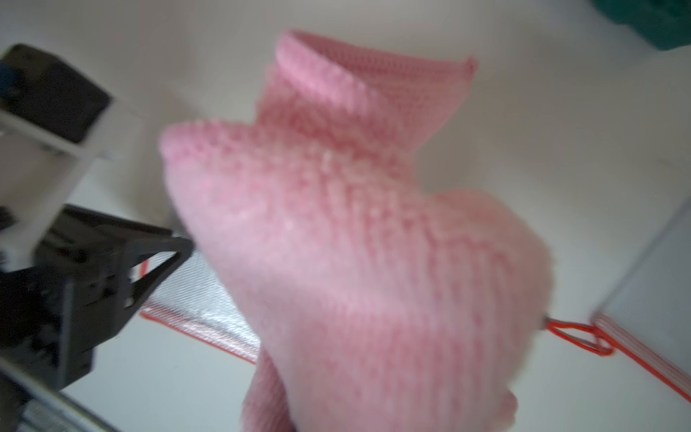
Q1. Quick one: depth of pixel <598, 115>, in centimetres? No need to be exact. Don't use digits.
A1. nineteen centimetres

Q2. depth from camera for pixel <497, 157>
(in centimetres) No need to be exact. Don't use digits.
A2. twenty centimetres

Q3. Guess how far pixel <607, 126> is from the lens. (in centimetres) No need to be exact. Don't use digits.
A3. nineteen centimetres

